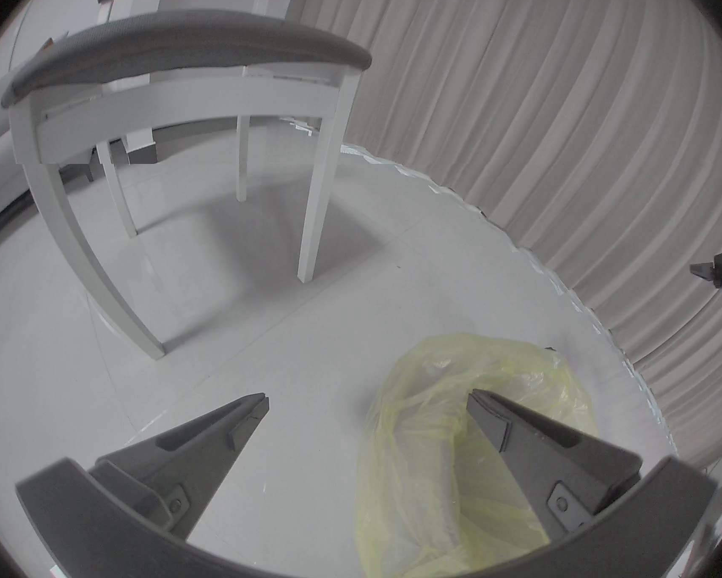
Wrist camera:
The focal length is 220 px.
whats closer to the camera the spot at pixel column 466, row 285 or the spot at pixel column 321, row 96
The spot at pixel column 321, row 96.
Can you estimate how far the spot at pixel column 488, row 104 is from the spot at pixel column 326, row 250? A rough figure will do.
113 cm.
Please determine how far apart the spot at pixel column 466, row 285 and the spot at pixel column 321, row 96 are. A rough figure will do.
65 cm.
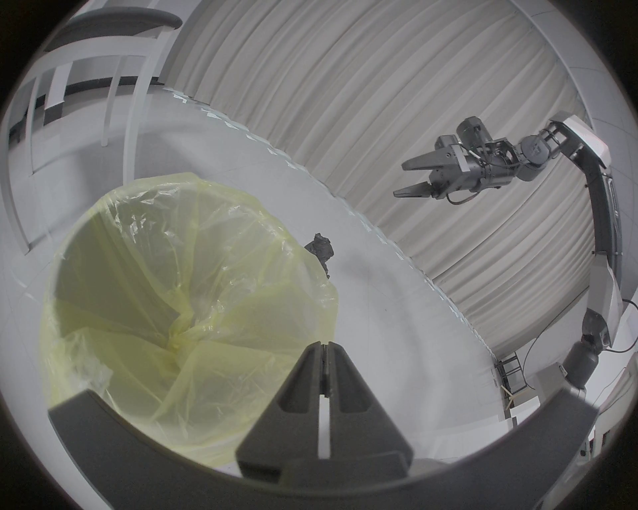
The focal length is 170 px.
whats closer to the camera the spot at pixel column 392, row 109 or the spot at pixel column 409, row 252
The spot at pixel column 392, row 109.
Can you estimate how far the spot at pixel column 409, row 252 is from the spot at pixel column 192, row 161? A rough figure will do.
158 cm.
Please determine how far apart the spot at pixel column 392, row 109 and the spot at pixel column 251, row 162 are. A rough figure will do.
97 cm.
